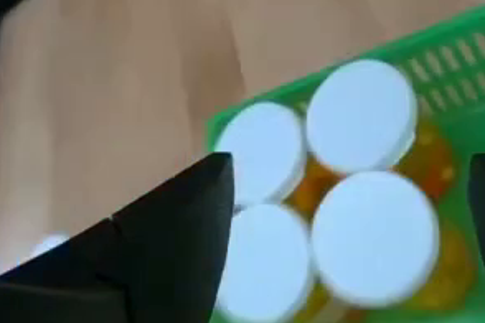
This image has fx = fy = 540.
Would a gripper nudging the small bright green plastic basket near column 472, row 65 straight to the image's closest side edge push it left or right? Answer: Right
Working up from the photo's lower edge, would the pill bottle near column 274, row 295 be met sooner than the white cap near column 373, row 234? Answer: Yes
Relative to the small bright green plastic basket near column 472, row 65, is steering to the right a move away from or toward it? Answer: Toward
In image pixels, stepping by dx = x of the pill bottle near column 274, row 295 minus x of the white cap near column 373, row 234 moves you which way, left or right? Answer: Left
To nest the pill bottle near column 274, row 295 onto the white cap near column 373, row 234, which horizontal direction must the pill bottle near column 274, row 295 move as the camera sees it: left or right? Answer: Right
